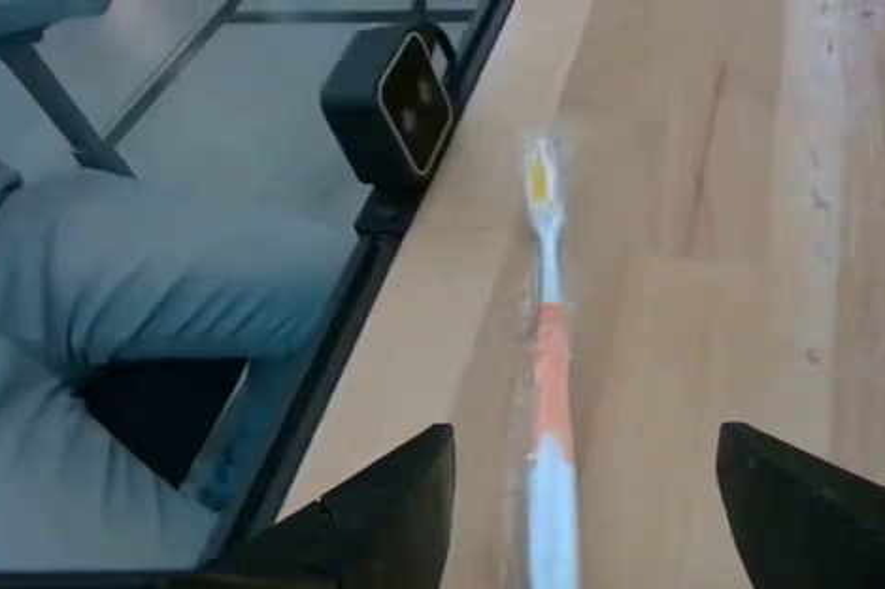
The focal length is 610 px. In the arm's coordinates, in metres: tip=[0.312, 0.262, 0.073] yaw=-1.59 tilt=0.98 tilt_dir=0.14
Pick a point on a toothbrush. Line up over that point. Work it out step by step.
Toothbrush: at (553, 565)
Where the gripper would land: (623, 556)
Gap right in the image ≈ -0.019 m
Gap up in the image ≈ -0.003 m
Image right, in the arm's axes = (cos(yaw), sin(yaw)) = (cos(-1.59), sin(-1.59)) = (-0.019, -1.000)
Image up, in the arm's axes = (-sin(yaw), cos(yaw)) = (1.000, -0.019)
Move = gap right × image right + gap up × image up = -0.019 × (-0.019, -1.000) + (-0.003) × (1.000, -0.019) = (-0.003, 0.019) m
Target = tip + move = (0.312, 0.262) + (-0.003, 0.019) = (0.309, 0.281) m
Distance to move = √((-0.003)² + 0.019²) = 0.019 m
Already lined up (within 0.02 m)? 0.019 < 0.02, so yes
